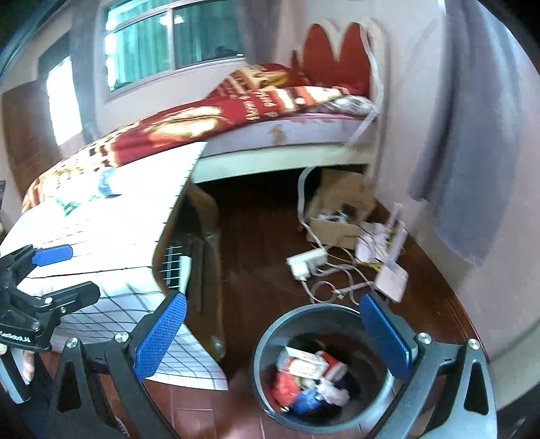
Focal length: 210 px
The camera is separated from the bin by 358 millimetres.
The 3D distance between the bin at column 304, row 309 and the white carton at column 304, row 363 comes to 152 millimetres.
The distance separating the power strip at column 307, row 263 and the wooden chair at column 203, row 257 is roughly 362 millimetres.
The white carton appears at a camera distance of 389 millimetres.
